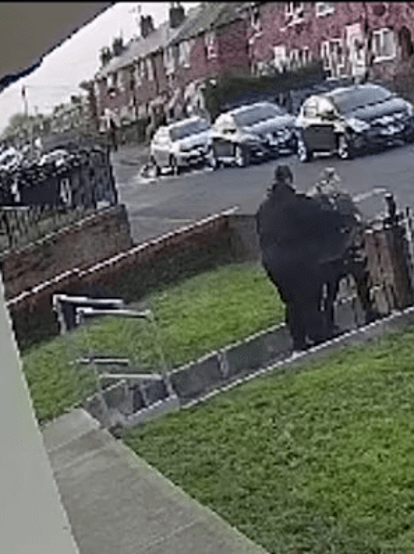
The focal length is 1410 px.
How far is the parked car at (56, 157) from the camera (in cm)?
1698.4
